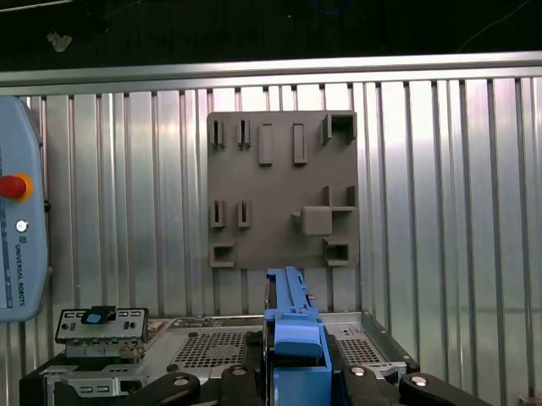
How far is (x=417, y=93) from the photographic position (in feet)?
1.547

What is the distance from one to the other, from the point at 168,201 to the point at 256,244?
0.138 metres

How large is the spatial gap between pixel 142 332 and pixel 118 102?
31.8 centimetres

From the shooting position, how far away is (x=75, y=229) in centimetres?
46.9

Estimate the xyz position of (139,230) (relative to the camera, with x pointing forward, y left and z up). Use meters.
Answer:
(0.469, 0.185, -0.033)

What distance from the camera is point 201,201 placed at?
469 mm

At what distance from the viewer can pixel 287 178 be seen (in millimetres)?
459

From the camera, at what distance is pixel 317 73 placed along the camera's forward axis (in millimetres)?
472

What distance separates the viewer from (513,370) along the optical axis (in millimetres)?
468

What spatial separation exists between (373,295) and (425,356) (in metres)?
0.115

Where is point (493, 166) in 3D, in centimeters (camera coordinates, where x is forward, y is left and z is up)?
(47.1, -31.5, 5.8)

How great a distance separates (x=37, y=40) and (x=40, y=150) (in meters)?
1.194

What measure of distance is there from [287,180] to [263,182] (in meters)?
0.032

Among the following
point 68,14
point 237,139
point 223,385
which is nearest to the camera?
point 223,385

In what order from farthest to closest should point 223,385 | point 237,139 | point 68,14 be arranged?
1. point 68,14
2. point 237,139
3. point 223,385

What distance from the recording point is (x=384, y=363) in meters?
0.307

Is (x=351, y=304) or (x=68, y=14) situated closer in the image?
(x=351, y=304)

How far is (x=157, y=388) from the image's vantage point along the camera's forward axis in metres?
0.097

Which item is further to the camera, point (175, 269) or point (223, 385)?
point (175, 269)

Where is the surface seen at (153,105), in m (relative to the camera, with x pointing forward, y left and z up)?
(0.471, 0.166, 0.144)

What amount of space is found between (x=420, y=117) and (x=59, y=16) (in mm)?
1458

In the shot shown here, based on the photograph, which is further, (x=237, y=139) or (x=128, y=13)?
(x=128, y=13)

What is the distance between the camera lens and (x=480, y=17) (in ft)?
4.285
